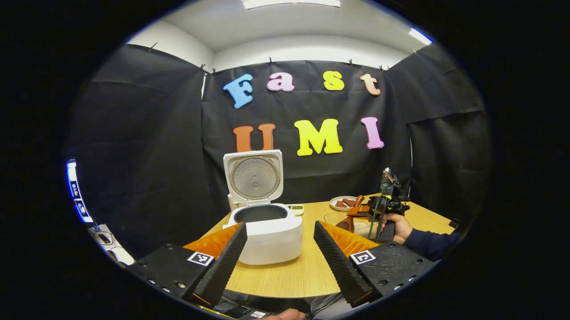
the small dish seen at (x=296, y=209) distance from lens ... 77 centimetres
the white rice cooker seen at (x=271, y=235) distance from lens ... 30 centimetres
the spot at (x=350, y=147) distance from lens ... 96 centimetres
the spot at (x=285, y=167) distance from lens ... 99 centimetres
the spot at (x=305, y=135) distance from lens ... 99 centimetres
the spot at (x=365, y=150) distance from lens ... 95 centimetres
